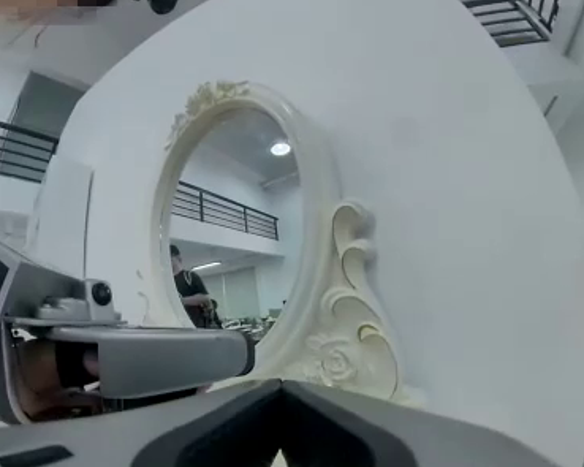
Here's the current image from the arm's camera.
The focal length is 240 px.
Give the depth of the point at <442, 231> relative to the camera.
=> 31 cm
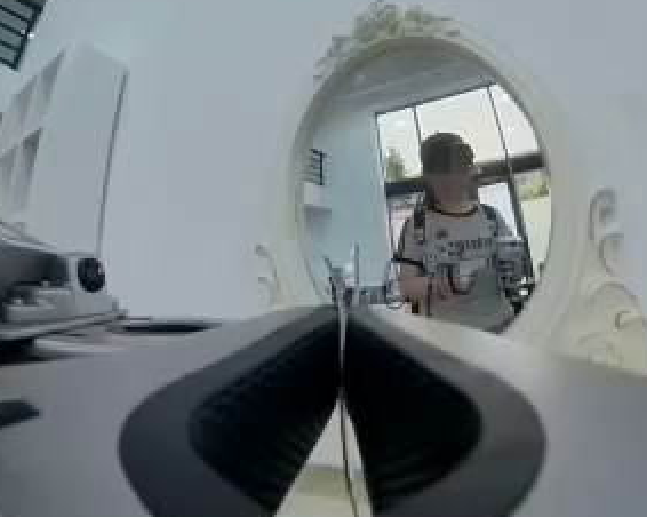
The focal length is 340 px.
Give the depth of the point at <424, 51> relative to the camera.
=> 52 cm
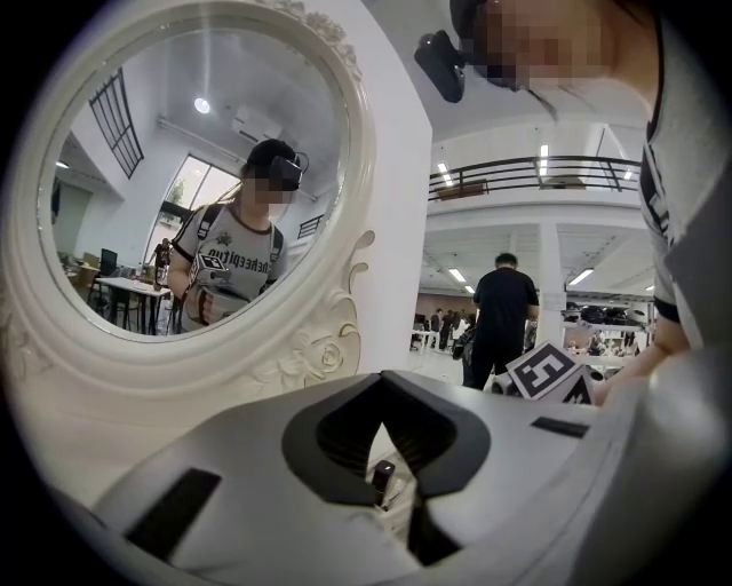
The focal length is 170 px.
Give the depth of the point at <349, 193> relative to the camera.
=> 26 cm
